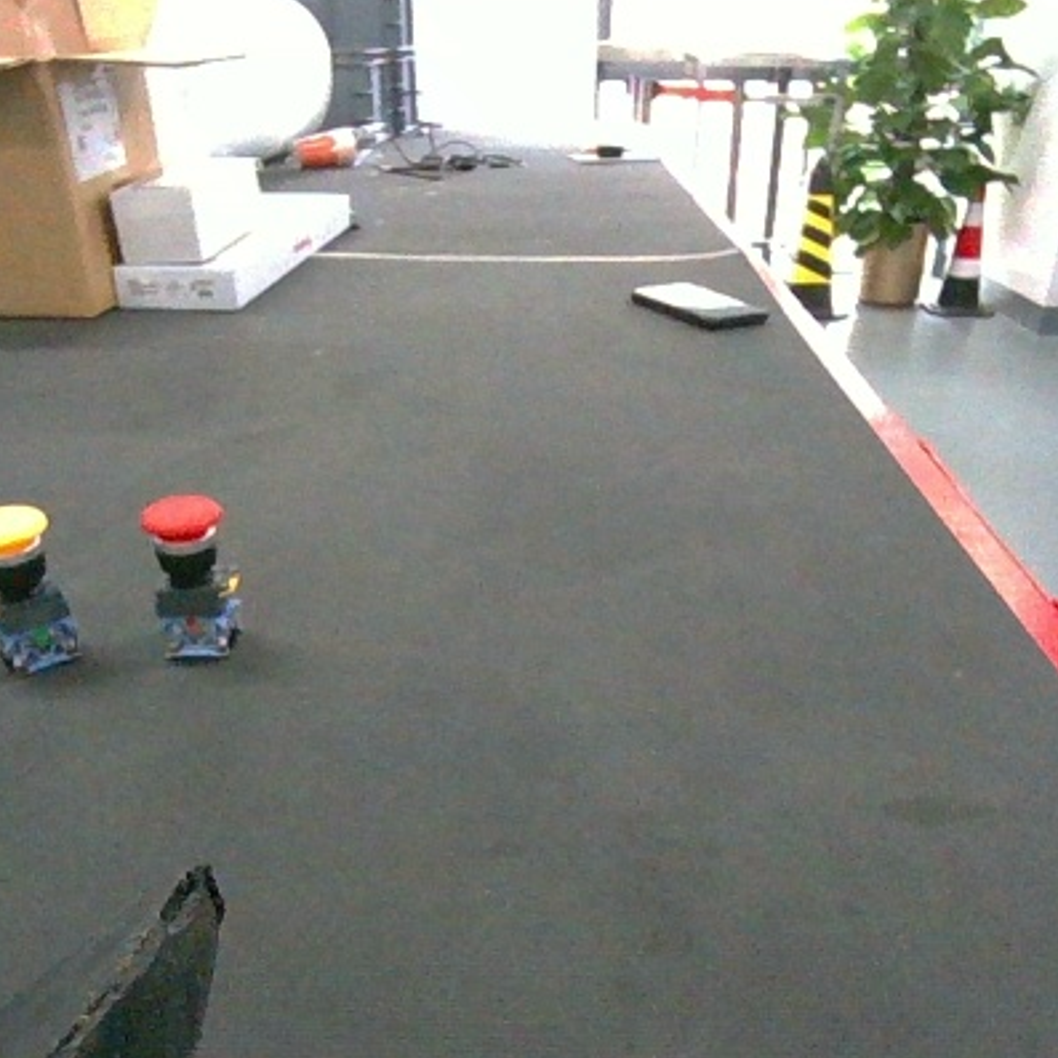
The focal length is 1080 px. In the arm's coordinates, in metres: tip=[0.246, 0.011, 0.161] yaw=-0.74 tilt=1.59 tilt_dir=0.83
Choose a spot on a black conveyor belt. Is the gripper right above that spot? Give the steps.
Black conveyor belt: at (646, 806)
Where the gripper would land: below the image
Gap right in the image ≈ 0.031 m
Gap up in the image ≈ 0.294 m
Image right, in the arm's axes = (cos(yaw), sin(yaw)) = (cos(-0.74), sin(-0.74)) = (0.738, -0.674)
Image up, in the arm's axes = (-sin(yaw), cos(yaw)) = (0.674, 0.738)
Move = gap right × image right + gap up × image up = 0.031 × (0.738, -0.674) + 0.294 × (0.674, 0.738) = (0.221, 0.196) m
Goal = tip + move = (0.246, 0.011) + (0.221, 0.196) = (0.467, 0.207) m
Length of the move = √(0.221² + 0.196²) = 0.295 m
Lined up (within 0.02 m)? 0.295 ≥ 0.02, so no
